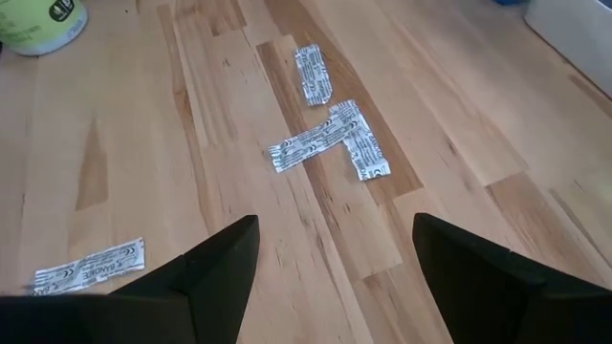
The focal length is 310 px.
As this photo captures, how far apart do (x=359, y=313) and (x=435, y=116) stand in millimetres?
189

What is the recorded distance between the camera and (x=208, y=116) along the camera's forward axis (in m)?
0.321

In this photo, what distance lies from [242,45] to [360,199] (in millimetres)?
234

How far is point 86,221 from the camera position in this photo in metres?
0.281

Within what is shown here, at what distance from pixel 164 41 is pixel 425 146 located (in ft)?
1.090

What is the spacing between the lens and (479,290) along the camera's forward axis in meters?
0.071

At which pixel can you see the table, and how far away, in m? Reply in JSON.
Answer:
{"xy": [460, 143], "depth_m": 0.276}

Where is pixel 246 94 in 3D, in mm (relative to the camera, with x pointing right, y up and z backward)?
(-70, 82, -329)

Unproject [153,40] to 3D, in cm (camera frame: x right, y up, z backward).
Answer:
(-19.8, 16.4, -38.4)

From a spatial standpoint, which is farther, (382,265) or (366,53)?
(366,53)

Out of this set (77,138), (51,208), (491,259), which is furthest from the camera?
(77,138)

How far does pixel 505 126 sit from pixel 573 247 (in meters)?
0.112

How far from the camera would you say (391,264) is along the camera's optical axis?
0.237 metres

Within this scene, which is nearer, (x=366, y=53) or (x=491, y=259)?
(x=491, y=259)

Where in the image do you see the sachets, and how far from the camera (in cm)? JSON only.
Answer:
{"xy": [331, 134], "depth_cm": 29.3}

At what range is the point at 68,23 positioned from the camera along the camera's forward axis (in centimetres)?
38.7

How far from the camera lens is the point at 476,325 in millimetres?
73

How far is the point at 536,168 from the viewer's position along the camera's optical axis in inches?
10.15

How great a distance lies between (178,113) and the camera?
0.328 m
